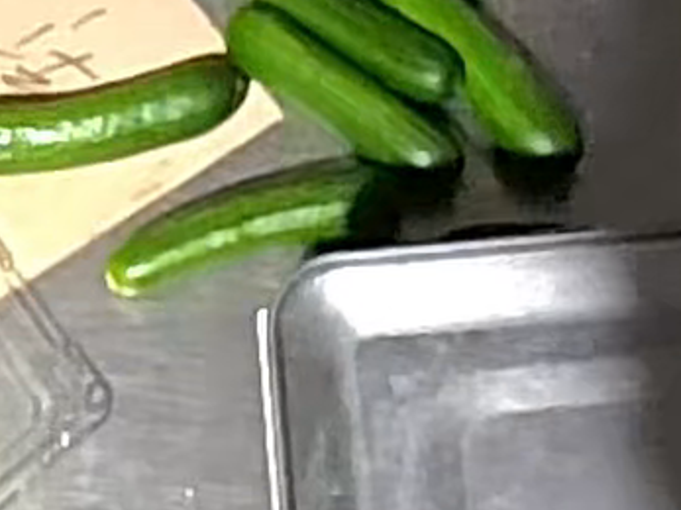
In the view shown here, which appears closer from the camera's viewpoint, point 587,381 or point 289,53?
point 587,381

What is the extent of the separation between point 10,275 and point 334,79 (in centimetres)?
16.3

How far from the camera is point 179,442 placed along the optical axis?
0.607 meters

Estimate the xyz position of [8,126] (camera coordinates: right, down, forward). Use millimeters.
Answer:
(-144, -56, 639)

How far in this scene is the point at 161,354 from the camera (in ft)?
2.040

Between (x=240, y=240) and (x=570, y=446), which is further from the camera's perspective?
(x=240, y=240)

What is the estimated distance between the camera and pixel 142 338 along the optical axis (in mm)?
624

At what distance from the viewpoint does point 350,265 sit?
51.0 centimetres

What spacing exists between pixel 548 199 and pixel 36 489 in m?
0.254

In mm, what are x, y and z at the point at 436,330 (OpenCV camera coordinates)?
(32, 26, 510)

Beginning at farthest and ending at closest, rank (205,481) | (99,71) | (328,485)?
(99,71) → (205,481) → (328,485)

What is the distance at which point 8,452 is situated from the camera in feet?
1.966

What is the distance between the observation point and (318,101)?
645 millimetres

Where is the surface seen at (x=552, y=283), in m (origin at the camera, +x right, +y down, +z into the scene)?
(0.072, 0.010, 0.516)

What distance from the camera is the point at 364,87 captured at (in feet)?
2.101

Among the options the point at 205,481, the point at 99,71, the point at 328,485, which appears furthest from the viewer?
the point at 99,71

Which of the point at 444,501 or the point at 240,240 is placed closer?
the point at 444,501

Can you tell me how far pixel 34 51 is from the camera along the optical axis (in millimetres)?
679

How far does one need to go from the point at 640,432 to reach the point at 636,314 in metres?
0.040

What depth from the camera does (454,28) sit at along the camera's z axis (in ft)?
2.165

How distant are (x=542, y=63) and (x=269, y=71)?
12.6 cm

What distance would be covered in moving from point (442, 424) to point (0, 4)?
0.322m

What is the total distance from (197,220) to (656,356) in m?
0.212
